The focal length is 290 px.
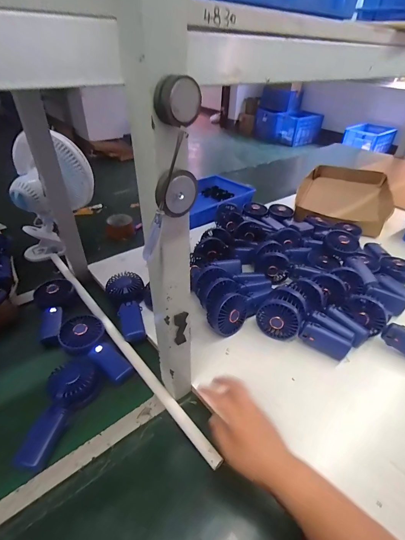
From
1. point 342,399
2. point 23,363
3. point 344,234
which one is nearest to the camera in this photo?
point 342,399

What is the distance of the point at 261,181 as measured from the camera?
5.322 ft

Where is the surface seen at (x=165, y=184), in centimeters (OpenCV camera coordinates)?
(-3.3, -7.5, 26.7)

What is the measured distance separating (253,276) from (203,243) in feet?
0.53

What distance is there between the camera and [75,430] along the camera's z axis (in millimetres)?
458

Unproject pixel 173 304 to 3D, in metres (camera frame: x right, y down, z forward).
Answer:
(-0.037, 0.044, 0.371)

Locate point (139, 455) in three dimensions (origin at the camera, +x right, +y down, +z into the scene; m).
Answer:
(-0.095, 0.282, 0.431)

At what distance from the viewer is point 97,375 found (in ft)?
1.72

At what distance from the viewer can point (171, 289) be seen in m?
0.35

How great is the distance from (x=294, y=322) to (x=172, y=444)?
12.16 inches

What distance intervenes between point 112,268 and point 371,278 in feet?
2.12

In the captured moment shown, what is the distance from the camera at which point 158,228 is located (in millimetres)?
286

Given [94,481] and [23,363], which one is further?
[23,363]

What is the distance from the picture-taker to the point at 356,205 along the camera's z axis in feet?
3.88

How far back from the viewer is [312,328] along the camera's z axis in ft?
1.85

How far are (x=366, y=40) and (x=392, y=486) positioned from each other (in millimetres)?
636

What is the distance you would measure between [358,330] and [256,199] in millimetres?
1202

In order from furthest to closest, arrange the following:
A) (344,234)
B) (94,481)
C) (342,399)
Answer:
1. (344,234)
2. (342,399)
3. (94,481)

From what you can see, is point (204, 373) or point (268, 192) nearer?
point (204, 373)

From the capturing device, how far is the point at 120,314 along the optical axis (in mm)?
622

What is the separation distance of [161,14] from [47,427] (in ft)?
1.72

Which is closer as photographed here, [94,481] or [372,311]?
[94,481]

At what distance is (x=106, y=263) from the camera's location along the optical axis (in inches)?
30.78
